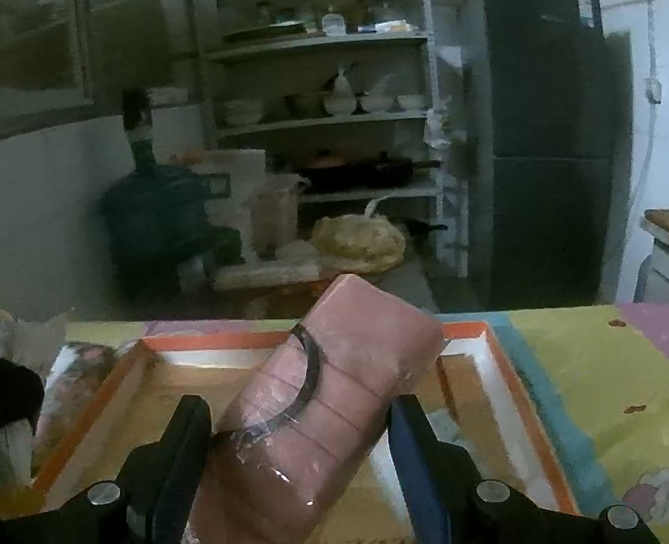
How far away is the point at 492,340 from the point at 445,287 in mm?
1999

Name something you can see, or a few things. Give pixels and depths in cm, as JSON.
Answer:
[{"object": "pink pack", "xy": [320, 433], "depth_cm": 11.0}, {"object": "tray", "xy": [465, 367], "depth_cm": 34.7}]

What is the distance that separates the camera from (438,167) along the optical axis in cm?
194.6

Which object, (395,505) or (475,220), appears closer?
(395,505)

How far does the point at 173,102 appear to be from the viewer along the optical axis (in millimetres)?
1540

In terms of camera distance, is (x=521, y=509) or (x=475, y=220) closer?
(x=521, y=509)

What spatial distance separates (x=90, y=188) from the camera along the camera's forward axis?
96.2 centimetres

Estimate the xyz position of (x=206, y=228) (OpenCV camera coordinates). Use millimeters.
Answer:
(-317, -111, 1085)

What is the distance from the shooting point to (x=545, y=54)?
4.980ft

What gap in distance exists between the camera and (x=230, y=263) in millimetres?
1323

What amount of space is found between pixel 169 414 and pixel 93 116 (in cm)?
99.6

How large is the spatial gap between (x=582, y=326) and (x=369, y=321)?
346mm

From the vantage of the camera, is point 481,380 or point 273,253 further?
point 273,253

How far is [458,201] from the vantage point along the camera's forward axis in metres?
2.197

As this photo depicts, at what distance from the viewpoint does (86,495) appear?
0.226 ft

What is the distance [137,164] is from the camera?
3.241 feet

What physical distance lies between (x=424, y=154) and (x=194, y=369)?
1992mm

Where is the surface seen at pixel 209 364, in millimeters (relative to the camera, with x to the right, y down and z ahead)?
(-108, 80, 372)
